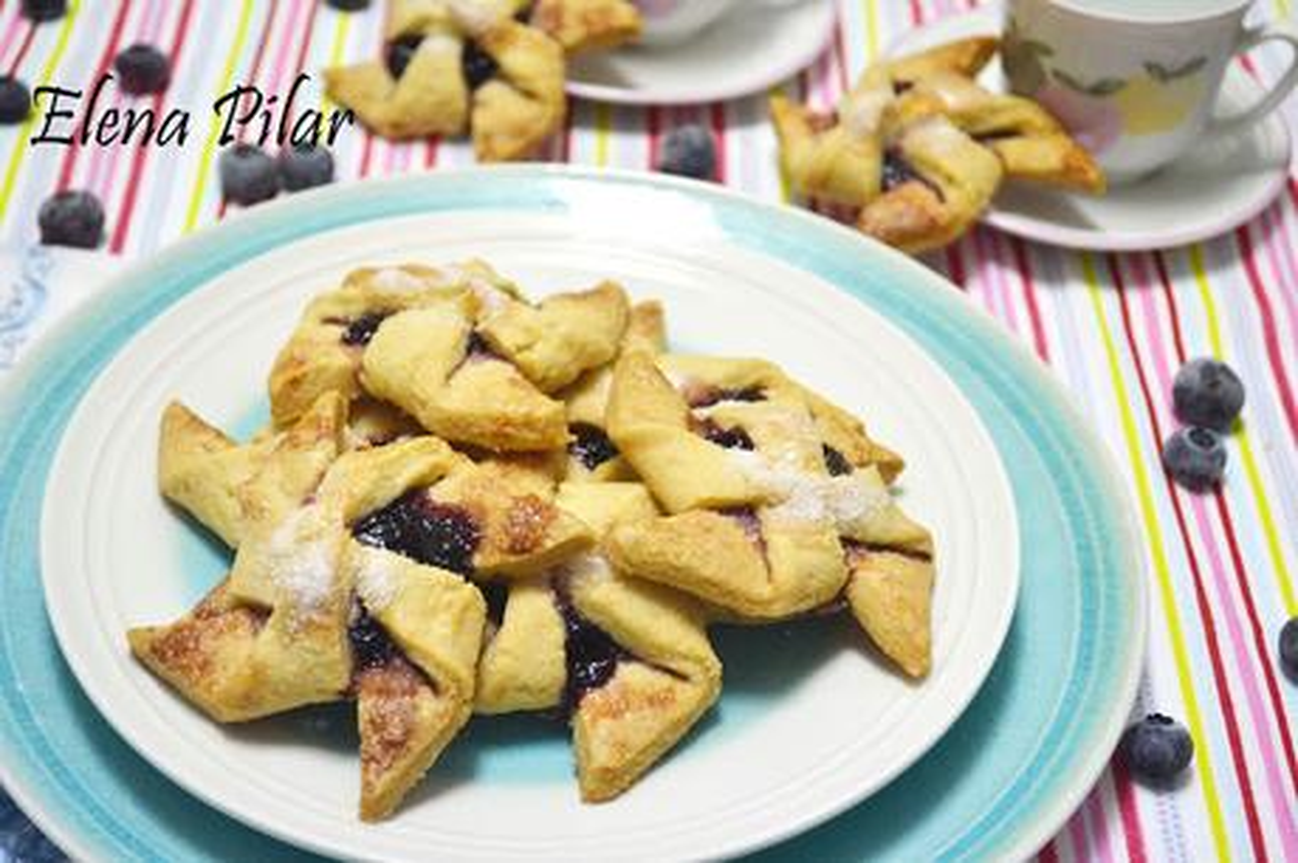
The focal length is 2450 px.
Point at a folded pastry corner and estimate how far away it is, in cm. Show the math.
Location: (410, 669)
Edge pixels: (390, 813), (416, 562)
Apparent span = √((416 - 390)² + (813 - 562)²) = 252 px
Real span ≈ 5.0 cm
Distance = focal length × real span / apparent span = 2450 × 5.0 / 252 = 48.6 cm
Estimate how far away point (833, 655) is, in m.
0.518
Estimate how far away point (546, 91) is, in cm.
68.5
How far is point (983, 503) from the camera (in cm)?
54.3
